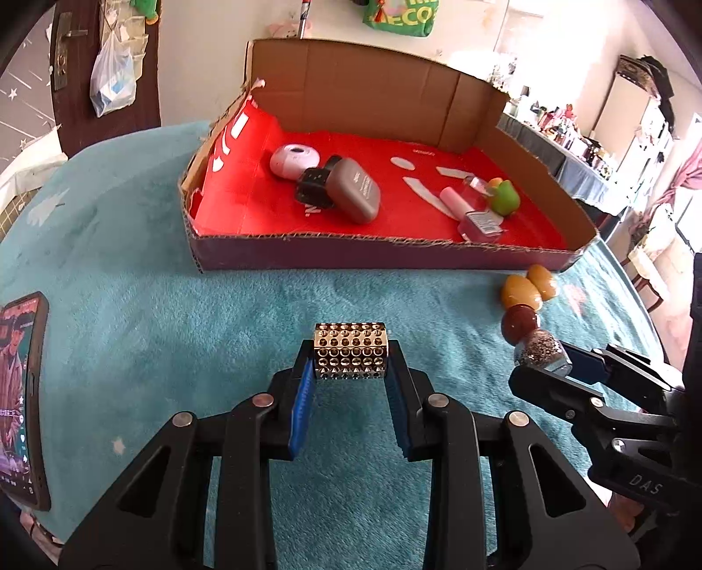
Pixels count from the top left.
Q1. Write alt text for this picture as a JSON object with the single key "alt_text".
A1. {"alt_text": "Black gripper jaws hold a shiny studded block above a teal cloth, with a red-lined cardboard box of small items behind and a second gripper at the right."}

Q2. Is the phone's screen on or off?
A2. The phone's screen is on.

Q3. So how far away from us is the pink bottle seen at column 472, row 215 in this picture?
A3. The pink bottle seen at column 472, row 215 sits about 22.8 centimeters away.

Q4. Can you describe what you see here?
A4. I see my gripper holding a gold-coloured studded block over a fuzzy teal cloth, with a phone on the left, another gripper holding a glittery object on the right, and an open cardboard box of small items behind, in a cluttered room.

